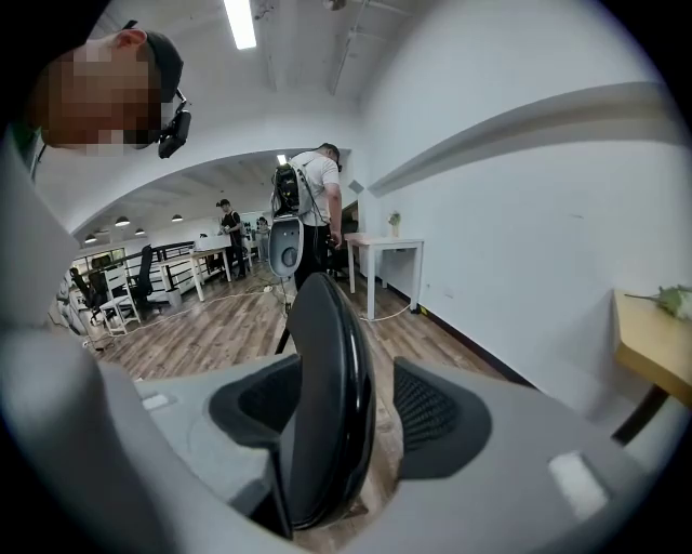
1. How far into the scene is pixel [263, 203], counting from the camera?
5.05 metres.
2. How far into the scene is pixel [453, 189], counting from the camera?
1.04 metres.
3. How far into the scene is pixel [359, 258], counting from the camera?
3.19 metres.
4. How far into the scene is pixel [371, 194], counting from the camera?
2.36 metres.
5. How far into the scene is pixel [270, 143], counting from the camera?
1.93 metres.
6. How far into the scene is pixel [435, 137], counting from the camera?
0.91 metres.
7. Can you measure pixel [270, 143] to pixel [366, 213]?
1.84 metres.
